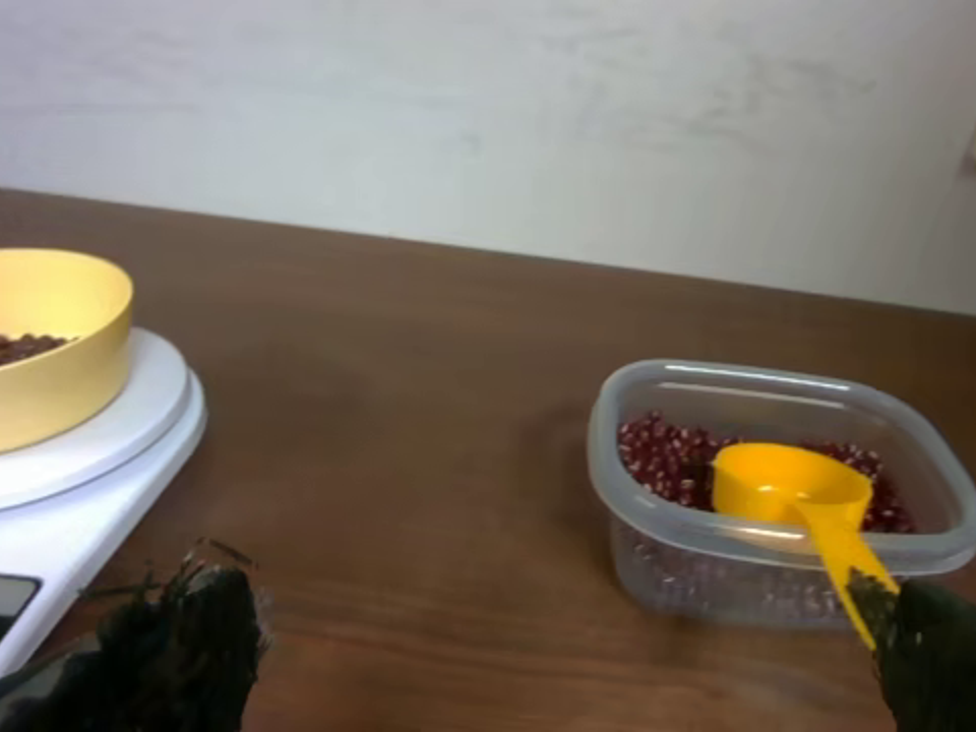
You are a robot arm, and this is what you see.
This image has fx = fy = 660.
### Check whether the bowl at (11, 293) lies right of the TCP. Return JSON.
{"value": false}

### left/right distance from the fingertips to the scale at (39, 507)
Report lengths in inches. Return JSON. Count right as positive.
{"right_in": -8.8}

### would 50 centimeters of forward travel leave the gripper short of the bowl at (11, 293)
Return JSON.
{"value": false}

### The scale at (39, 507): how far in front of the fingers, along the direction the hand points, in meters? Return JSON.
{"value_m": 0.147}

